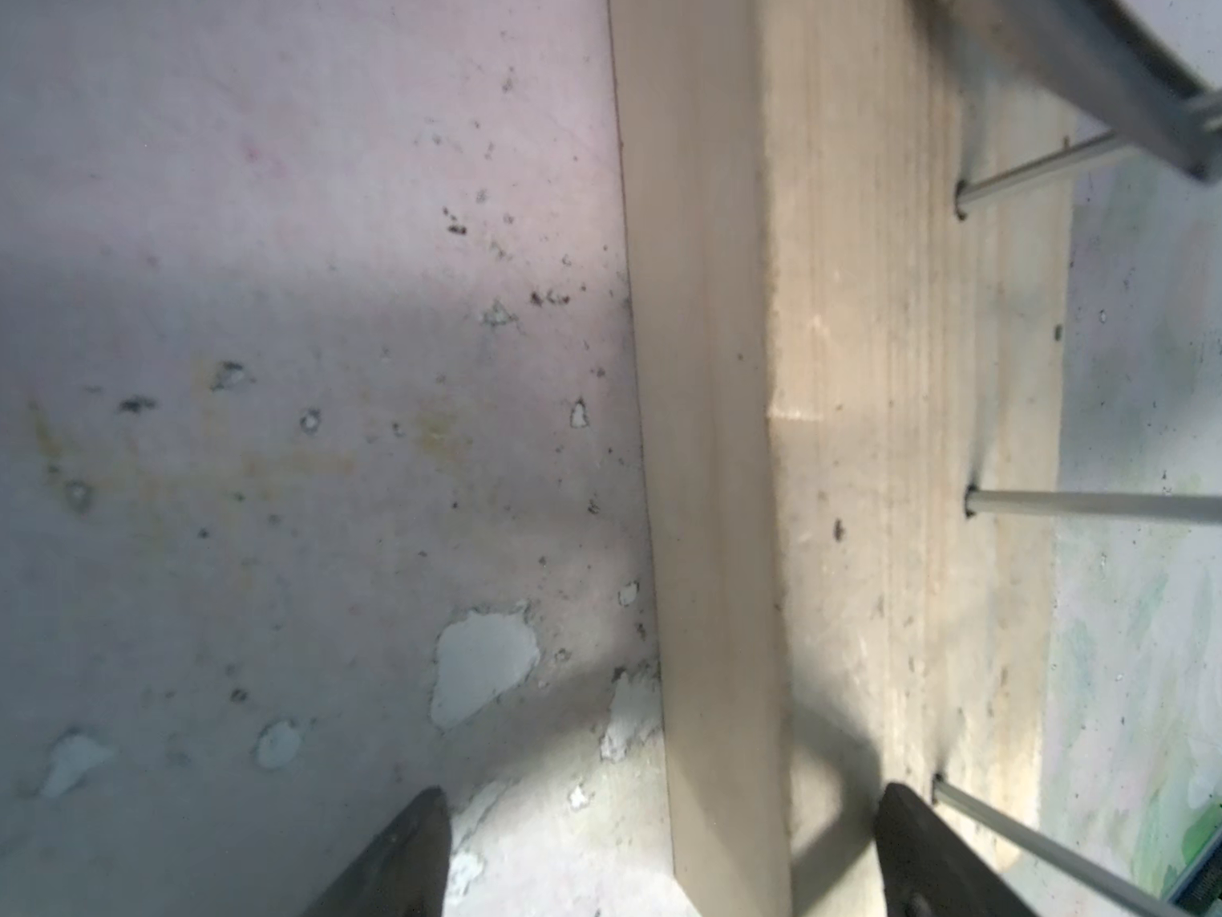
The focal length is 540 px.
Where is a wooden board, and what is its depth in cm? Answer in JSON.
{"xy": [851, 326], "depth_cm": 8.2}
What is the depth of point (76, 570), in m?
0.072
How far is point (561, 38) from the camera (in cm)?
9.3
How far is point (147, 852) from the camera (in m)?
0.079
